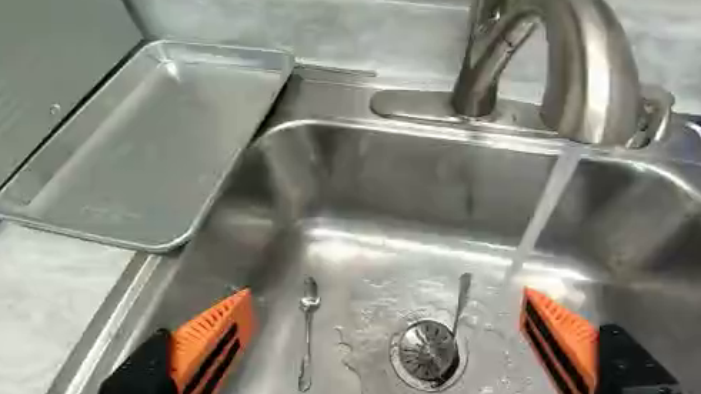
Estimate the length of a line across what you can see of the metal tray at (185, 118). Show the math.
Physical span ≈ 32.4 cm
Endpoints: (74, 234), (254, 48)
Apparent span = √((254 − 74)² + (234 − 48)²) = 259 px
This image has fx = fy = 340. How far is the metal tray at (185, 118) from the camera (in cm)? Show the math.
Depth = focal length × physical span ÷ apparent span = 340 × 32.4 ÷ 259 = 42.5 cm
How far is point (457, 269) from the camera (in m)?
0.544
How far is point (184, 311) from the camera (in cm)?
34.9
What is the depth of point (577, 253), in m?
0.514
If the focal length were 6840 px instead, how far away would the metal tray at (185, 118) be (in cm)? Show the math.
Depth = focal length × physical span ÷ apparent span = 6840 × 32.4 ÷ 259 = 855.7 cm
